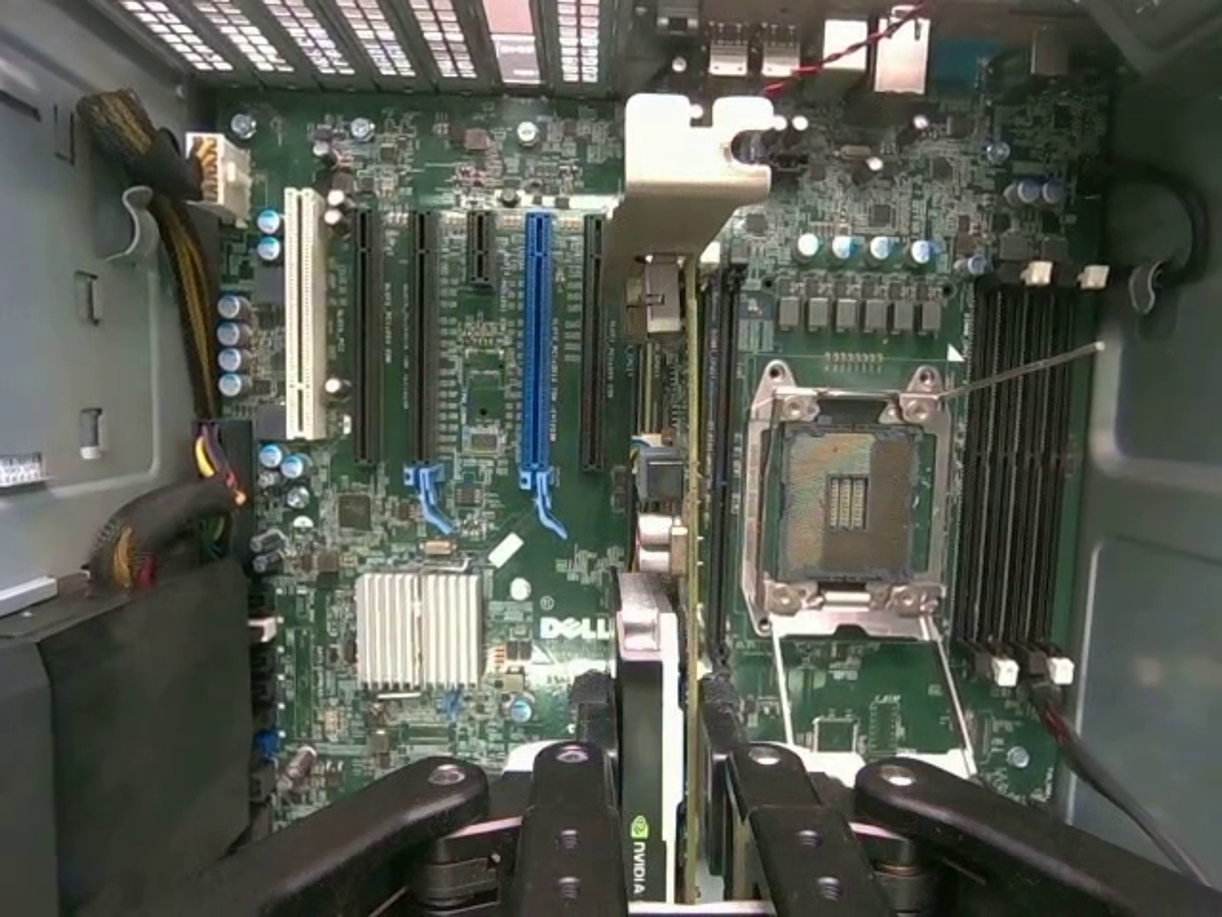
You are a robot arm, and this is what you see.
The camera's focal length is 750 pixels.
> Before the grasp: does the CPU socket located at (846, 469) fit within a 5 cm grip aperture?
no
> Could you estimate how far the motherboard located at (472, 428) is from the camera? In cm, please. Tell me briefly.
Close to 27.5 cm.
